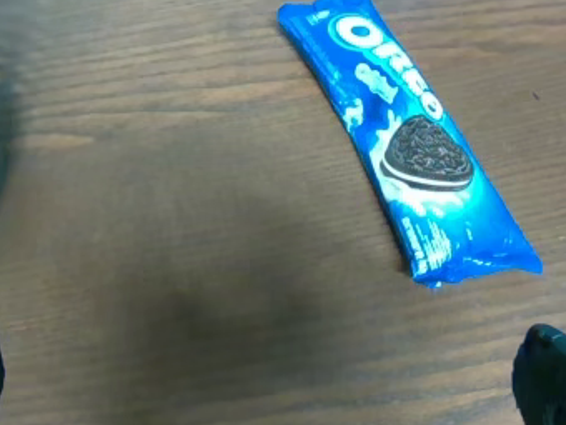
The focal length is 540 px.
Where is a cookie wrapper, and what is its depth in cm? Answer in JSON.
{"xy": [461, 239], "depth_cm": 24.2}
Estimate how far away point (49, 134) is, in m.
0.321
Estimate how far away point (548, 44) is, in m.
0.332
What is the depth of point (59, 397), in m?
0.239
